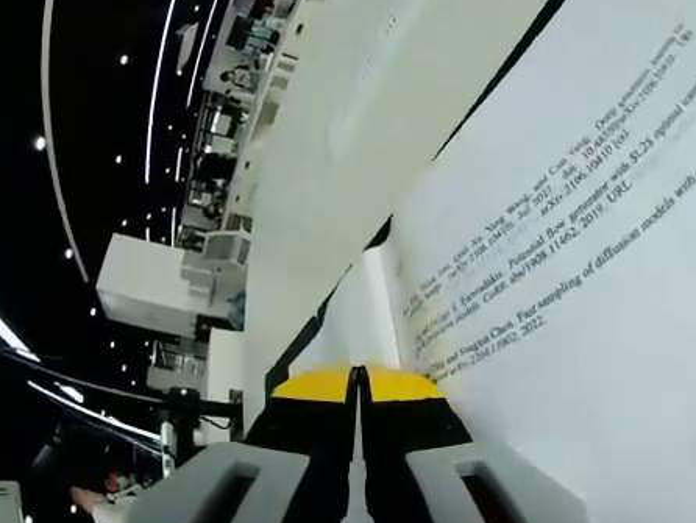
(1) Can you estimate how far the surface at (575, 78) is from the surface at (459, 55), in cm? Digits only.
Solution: 8.1
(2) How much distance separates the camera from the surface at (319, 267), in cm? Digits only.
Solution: 26.1
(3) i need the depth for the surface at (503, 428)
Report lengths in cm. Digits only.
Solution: 7.1
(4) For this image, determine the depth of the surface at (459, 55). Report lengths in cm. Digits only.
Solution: 12.7
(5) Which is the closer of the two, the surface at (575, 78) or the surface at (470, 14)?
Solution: surface at (575, 78)
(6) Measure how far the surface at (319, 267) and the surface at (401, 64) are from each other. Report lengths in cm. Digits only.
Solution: 16.3
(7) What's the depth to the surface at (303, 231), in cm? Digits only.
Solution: 32.5
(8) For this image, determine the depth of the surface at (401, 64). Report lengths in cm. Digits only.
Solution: 18.3
